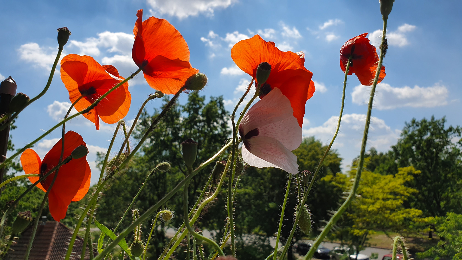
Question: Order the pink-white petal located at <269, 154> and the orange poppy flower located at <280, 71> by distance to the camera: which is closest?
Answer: Should be the pink-white petal.

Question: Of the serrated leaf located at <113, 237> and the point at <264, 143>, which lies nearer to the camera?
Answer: The point at <264, 143> is the nearer one.

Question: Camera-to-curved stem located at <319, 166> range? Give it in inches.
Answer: Somewhere near 9.7 in.

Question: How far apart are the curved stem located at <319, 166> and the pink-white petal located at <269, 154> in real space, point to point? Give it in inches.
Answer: Best guess: 1.9 in.

